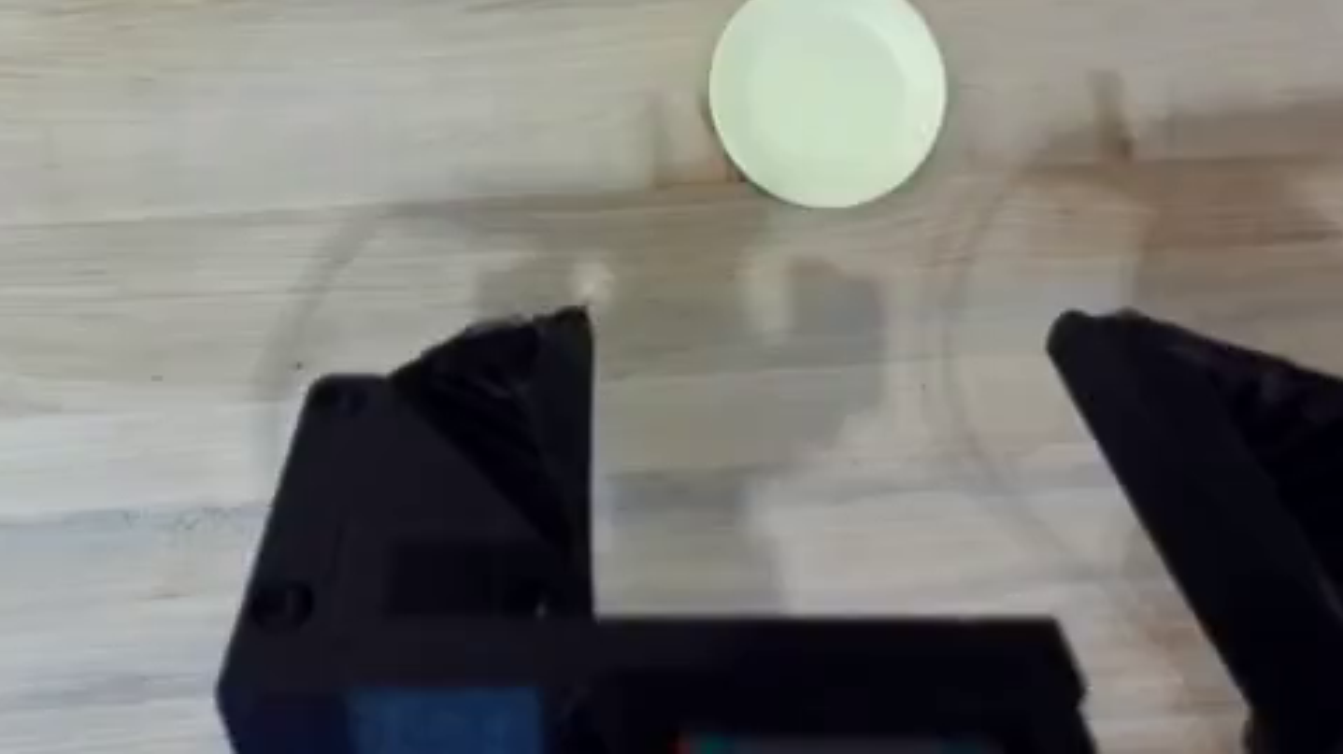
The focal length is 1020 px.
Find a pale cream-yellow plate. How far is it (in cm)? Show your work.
Location: (828, 96)
Edges: (710, 89), (946, 89)
Span in pixels = 946 - 710 = 236 px
Actual span: about 11.4 cm
Distance = focal length * actual span / span in pixels = 1020 * 11.4 / 236 = 49.3 cm
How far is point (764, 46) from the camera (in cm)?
49.5
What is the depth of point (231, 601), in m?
0.490
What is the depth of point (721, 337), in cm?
49.8
